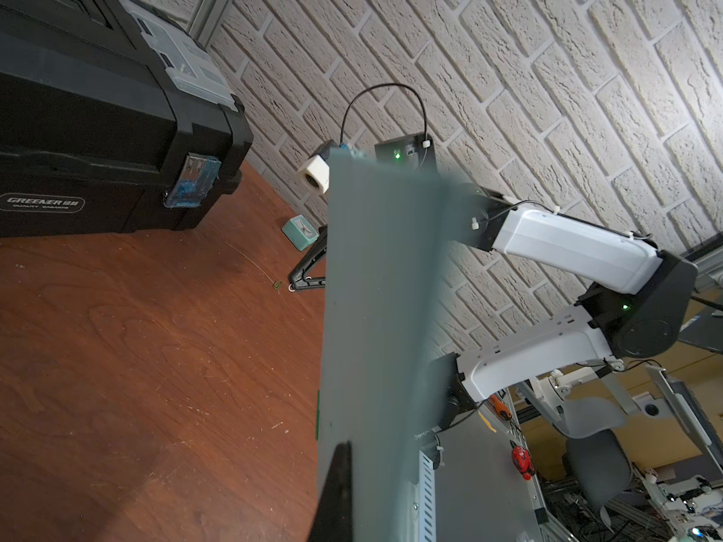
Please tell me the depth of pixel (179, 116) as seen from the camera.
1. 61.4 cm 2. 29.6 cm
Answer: 2
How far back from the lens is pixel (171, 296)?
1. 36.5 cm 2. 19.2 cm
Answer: 1
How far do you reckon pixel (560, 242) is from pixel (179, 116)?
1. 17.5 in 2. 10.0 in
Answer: 1
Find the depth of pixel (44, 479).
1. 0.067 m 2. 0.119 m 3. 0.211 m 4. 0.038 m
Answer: 3
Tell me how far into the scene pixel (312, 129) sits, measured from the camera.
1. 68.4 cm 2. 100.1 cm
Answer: 1
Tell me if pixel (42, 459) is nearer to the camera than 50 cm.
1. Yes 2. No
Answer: 1
